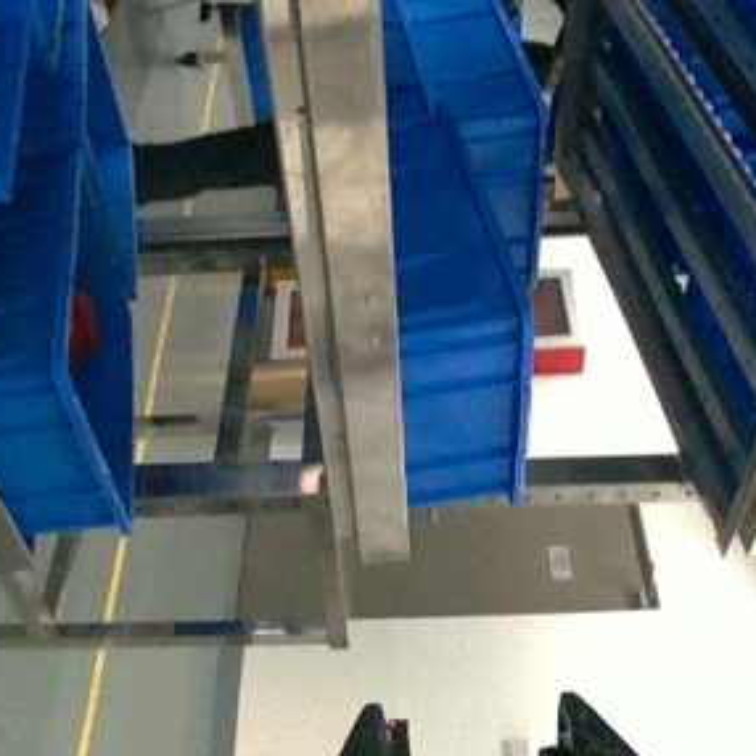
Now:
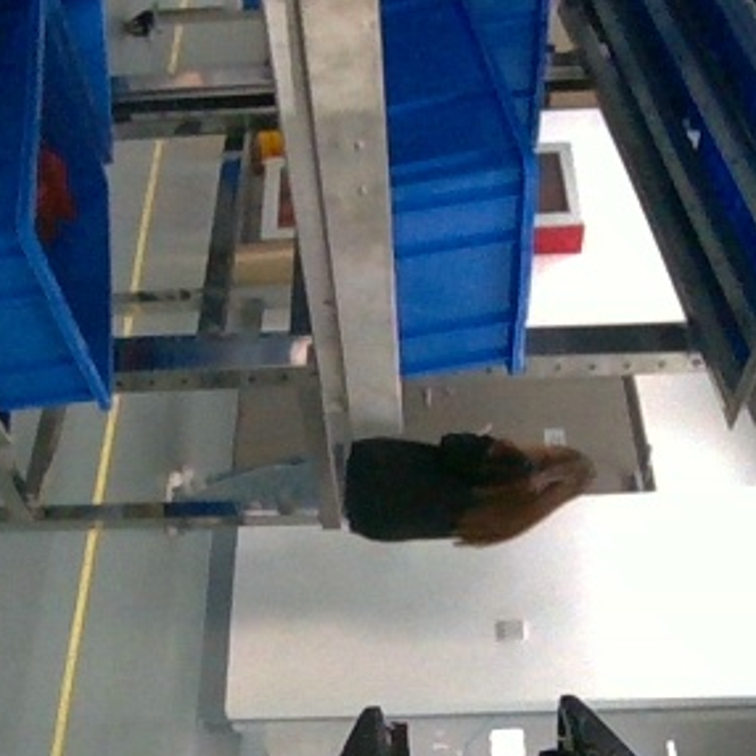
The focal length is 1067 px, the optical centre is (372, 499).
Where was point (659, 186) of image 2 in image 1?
[651, 325]
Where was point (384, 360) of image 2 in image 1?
[392, 488]
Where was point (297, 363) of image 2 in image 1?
[308, 491]
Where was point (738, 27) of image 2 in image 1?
[719, 187]
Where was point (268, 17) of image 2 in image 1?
[289, 189]
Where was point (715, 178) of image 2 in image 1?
[701, 320]
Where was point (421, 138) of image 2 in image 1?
[427, 289]
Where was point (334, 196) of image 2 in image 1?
[346, 342]
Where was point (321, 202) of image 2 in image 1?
[334, 347]
